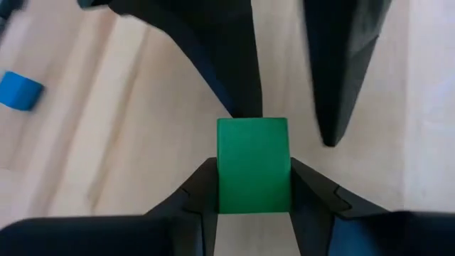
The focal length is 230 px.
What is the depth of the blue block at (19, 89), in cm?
20.8
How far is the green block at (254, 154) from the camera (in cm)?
8.8
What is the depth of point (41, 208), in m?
0.185
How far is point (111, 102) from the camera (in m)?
0.193
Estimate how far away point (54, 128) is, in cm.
20.6
